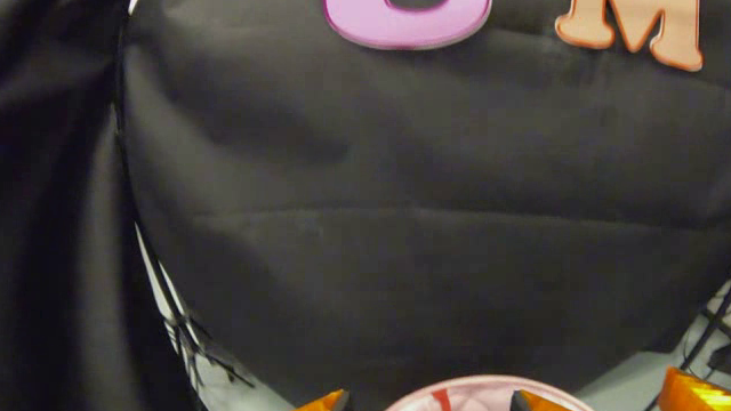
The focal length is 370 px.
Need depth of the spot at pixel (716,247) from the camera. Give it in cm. 55.9 cm.
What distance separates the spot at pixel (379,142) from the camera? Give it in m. 0.546 m.
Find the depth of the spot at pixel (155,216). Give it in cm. 59.6 cm.
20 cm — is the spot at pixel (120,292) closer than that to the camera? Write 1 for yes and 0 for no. 0
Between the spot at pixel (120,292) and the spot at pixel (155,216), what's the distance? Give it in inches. 6.6 in.
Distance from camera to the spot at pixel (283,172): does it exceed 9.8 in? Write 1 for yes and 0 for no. 1
